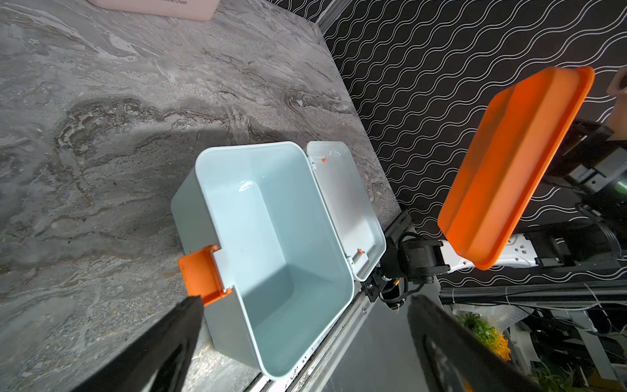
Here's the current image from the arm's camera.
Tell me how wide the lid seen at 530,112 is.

3.8 inches.

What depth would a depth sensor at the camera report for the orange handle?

7.6 inches.

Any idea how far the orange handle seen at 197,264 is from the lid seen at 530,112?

14.2 inches.

